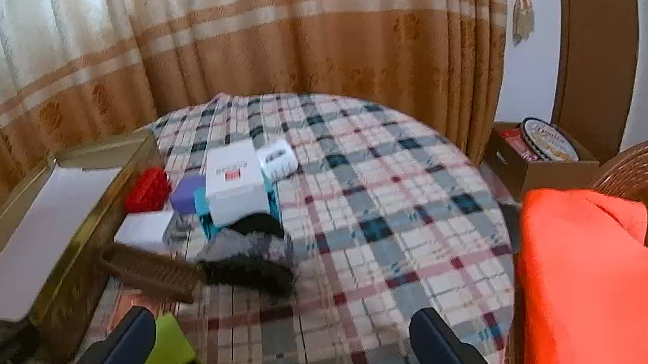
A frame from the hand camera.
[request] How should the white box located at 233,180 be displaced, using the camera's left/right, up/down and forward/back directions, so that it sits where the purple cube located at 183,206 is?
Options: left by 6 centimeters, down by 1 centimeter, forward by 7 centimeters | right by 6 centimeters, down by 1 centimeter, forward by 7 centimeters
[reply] left by 6 centimeters, down by 1 centimeter, forward by 7 centimeters
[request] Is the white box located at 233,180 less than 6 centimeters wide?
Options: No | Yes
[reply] Yes
